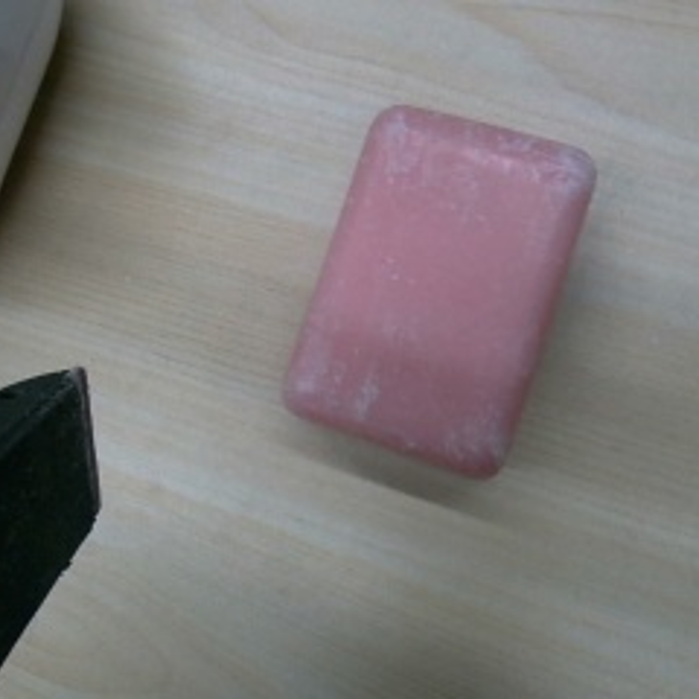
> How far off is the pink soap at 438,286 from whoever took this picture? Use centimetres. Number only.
13.7
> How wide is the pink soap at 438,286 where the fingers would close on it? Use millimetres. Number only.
50
